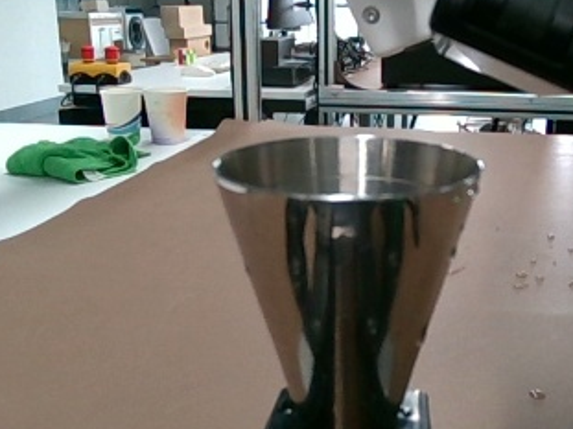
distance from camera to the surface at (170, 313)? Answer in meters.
Maybe 0.541 meters.
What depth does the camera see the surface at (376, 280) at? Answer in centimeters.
Its depth is about 11.3 centimeters.
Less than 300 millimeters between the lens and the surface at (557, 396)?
No.
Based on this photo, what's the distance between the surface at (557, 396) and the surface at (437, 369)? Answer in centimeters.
7.5 centimeters or so.
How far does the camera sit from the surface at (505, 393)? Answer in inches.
Roughly 16.2 inches from the viewpoint.
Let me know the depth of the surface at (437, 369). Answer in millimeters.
That's 442 millimeters.
